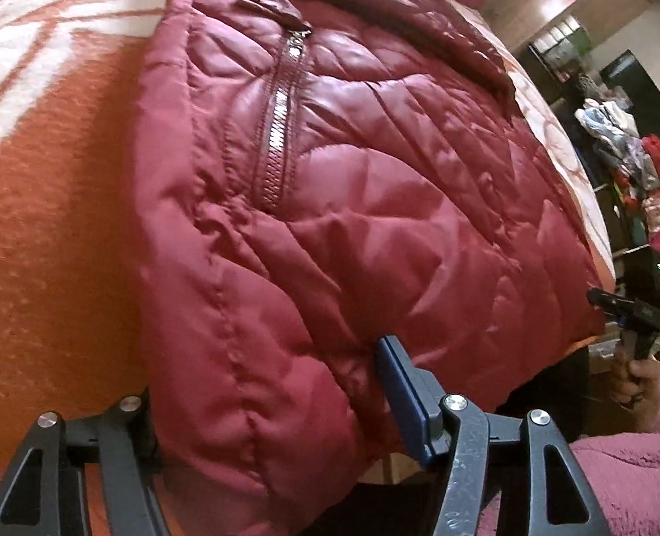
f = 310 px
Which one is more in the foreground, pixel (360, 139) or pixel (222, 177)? I'd say pixel (222, 177).
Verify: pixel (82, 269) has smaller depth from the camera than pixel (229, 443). No
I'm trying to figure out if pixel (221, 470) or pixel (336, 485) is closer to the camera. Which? Pixel (221, 470) is closer.
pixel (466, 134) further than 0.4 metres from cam No
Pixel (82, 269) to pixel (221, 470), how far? Approximately 0.091 metres.
